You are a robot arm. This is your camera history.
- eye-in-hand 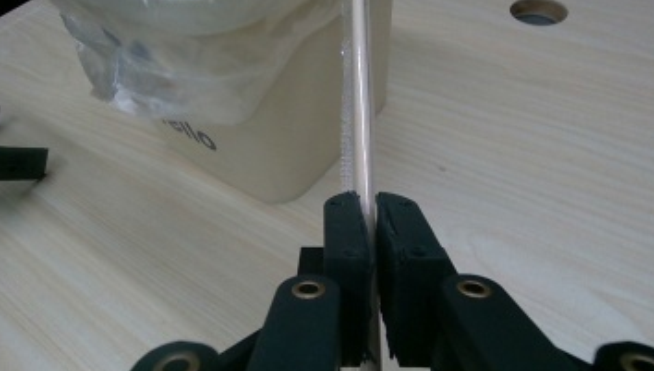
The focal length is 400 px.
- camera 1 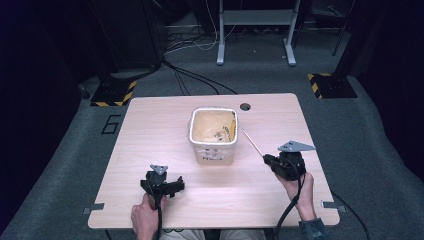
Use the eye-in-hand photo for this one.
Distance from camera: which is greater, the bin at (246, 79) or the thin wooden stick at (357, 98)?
bin
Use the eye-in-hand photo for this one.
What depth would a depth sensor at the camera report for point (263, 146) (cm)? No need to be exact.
22
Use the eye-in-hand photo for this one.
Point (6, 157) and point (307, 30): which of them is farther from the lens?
point (6, 157)
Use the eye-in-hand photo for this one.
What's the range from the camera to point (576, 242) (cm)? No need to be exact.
23
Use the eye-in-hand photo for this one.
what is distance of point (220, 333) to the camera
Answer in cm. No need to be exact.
22
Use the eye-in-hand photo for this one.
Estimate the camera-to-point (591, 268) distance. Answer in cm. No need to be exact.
22
